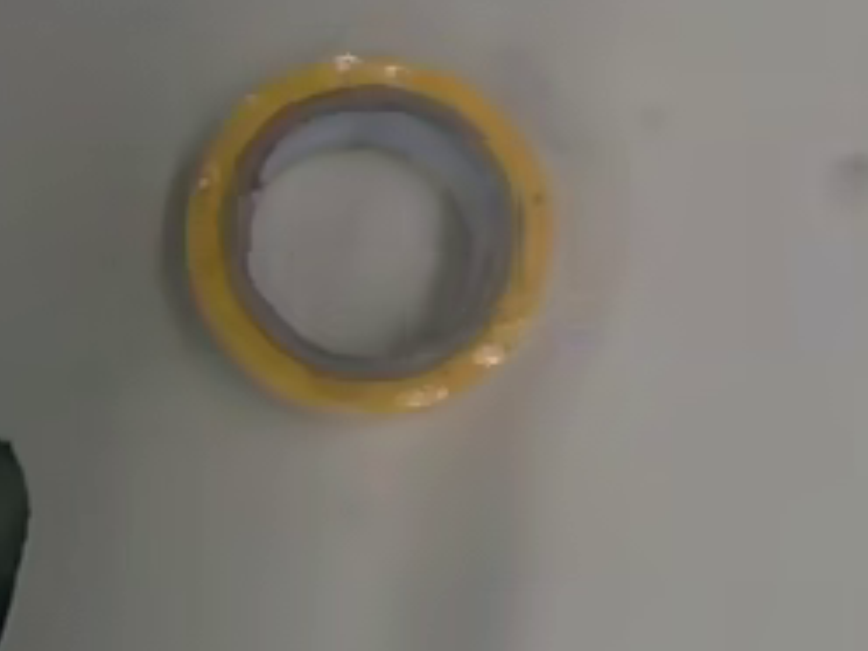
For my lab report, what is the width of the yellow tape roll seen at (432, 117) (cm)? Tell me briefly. The width across the yellow tape roll seen at (432, 117) works out to 4.8 cm.
